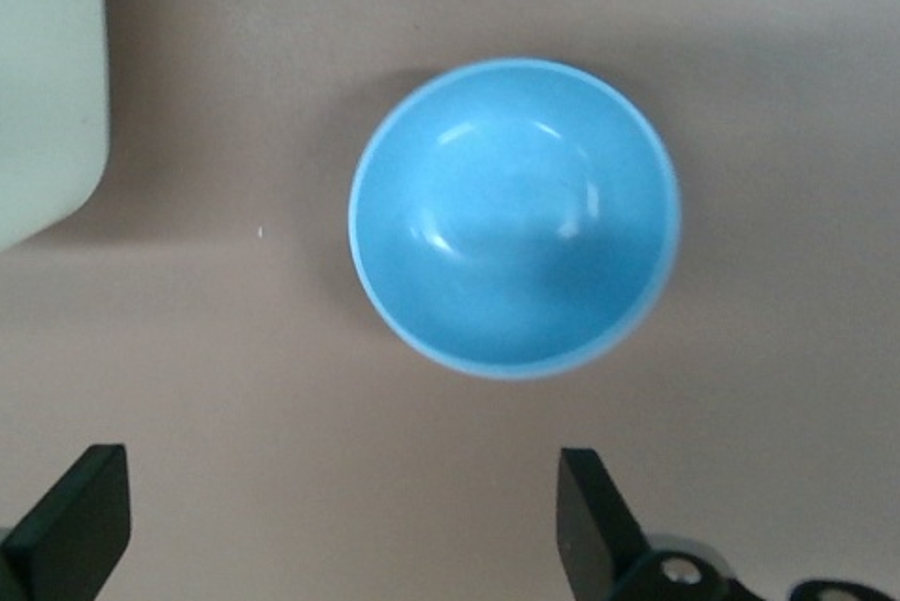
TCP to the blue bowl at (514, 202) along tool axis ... 179 mm
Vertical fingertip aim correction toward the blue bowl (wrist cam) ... Up
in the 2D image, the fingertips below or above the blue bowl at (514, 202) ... Below
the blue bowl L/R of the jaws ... Right
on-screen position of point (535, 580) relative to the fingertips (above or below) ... Below
